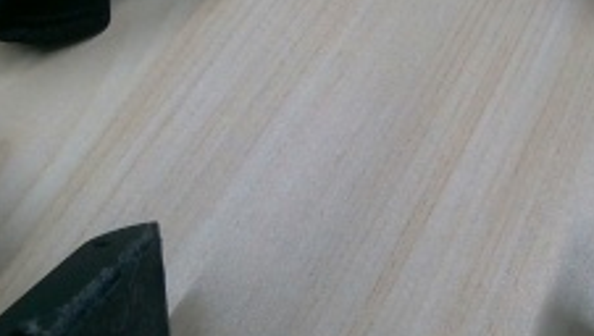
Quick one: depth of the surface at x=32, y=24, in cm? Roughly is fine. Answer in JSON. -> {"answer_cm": 14}
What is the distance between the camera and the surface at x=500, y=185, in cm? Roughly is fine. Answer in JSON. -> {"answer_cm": 12}
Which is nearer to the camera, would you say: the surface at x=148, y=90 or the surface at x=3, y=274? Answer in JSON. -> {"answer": "surface at x=3, y=274"}
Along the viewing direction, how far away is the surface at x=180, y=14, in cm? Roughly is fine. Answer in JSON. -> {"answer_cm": 15}
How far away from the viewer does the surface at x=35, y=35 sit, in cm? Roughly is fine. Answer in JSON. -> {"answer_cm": 14}
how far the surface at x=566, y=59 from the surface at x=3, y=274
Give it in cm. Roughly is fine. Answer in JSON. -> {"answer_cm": 13}
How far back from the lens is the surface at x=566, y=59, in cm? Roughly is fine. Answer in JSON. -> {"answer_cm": 13}
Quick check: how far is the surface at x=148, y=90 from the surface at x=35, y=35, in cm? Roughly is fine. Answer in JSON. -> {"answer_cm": 3}
